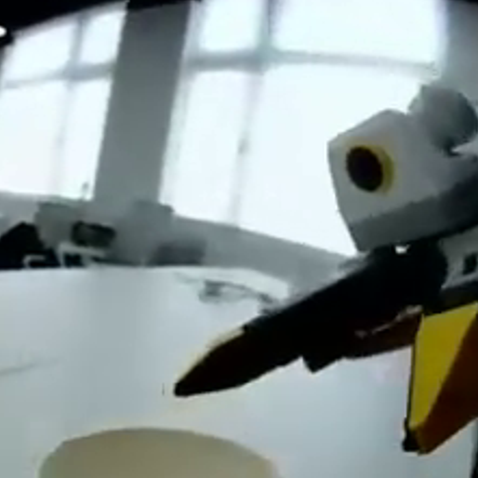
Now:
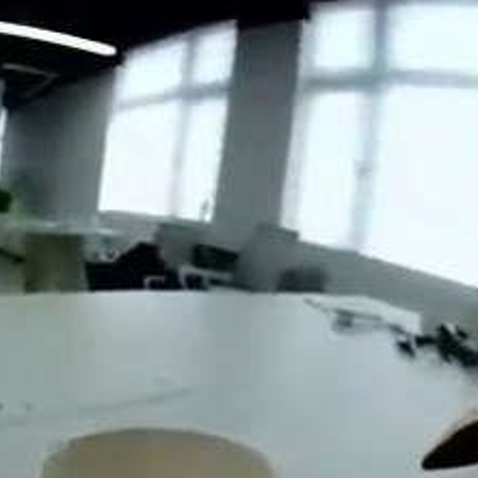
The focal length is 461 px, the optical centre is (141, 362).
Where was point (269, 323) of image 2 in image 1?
[142, 296]
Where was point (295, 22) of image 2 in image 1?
[184, 3]
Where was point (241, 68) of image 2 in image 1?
[127, 48]
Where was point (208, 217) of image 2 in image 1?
[89, 195]
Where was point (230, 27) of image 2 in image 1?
[120, 7]
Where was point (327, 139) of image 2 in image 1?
[208, 117]
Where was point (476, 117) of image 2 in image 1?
[360, 96]
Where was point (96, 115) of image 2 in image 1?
out of view
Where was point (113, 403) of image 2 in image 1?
out of view
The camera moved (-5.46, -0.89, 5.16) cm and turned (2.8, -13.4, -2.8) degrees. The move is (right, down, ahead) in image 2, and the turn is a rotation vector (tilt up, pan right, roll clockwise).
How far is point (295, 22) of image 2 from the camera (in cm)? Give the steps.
Match in image 1: (184, 3)
Lens distortion: too large to triangulate
Depth by eye ≈ 244.2 cm
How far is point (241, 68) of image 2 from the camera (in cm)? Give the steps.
Match in image 1: (127, 48)
Lens distortion: too large to triangulate
Depth by eye ≈ 291.0 cm
